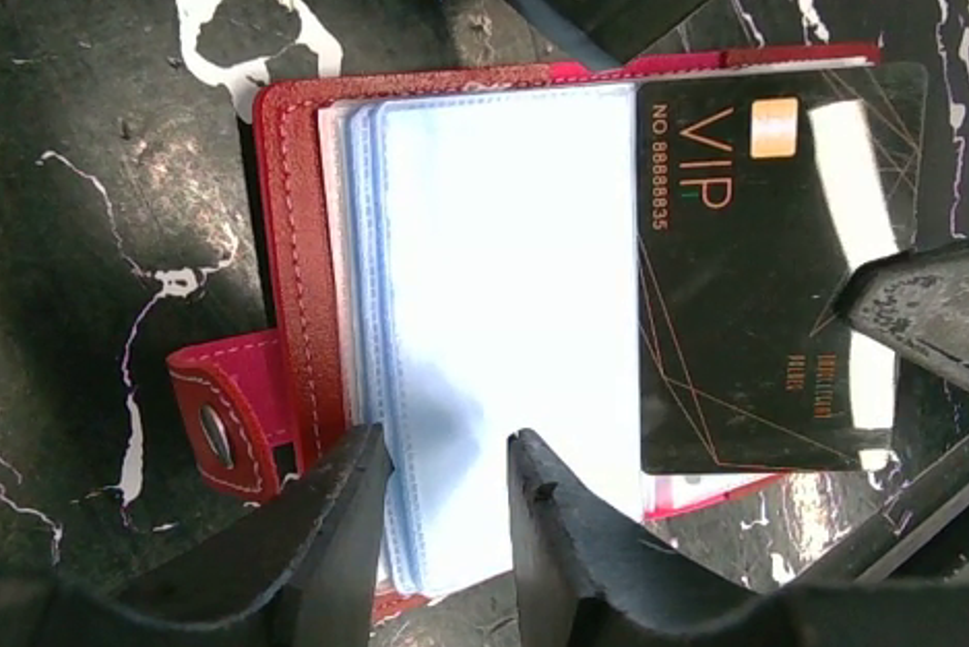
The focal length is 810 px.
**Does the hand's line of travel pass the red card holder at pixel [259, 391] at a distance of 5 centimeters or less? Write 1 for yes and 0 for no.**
1

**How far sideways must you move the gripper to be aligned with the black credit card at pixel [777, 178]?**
right: 6.5 centimeters

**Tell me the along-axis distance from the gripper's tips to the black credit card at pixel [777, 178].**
4.5 centimeters

